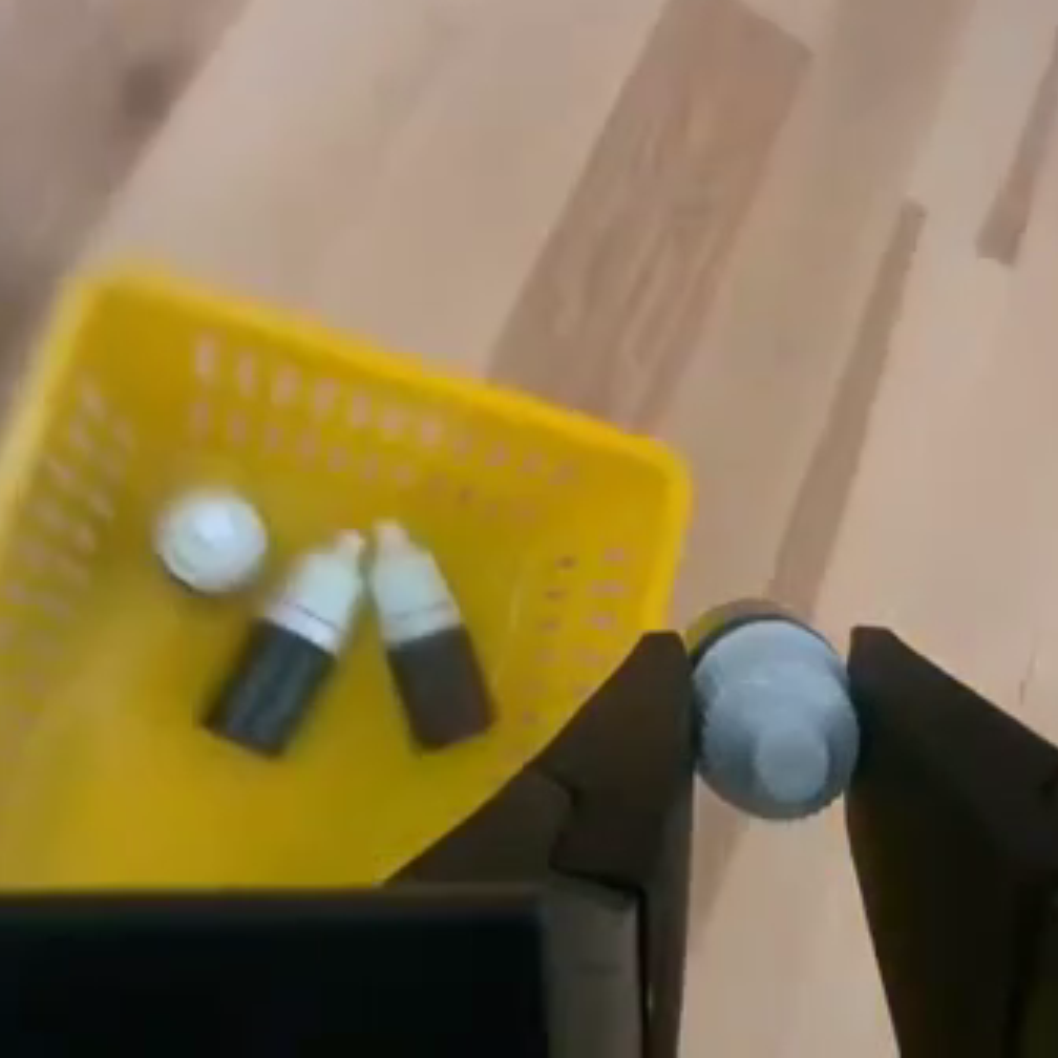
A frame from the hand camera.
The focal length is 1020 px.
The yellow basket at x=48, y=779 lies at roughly 19.7 centimetres from the camera.
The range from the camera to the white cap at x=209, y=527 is 20.5 centimetres.
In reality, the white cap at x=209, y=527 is 2.2 centimetres wide.
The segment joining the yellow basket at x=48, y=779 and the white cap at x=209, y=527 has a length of 5.7 centimetres.
